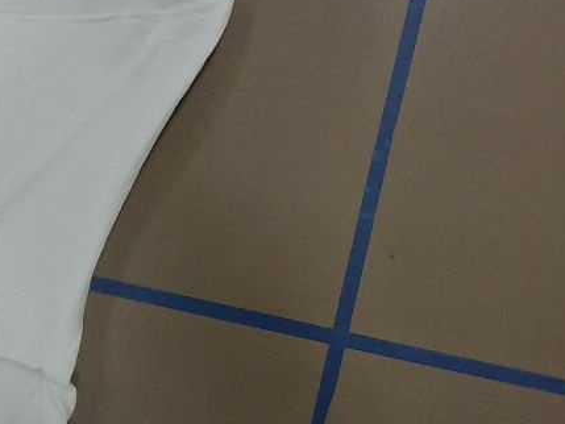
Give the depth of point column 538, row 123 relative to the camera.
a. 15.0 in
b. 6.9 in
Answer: a
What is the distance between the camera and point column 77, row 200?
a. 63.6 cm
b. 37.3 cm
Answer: b
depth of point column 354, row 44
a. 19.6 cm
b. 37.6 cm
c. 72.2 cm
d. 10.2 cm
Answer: b
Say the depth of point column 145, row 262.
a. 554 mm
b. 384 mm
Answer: b
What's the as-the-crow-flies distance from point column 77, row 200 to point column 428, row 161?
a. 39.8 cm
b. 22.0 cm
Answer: b
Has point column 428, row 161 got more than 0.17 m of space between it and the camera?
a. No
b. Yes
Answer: b
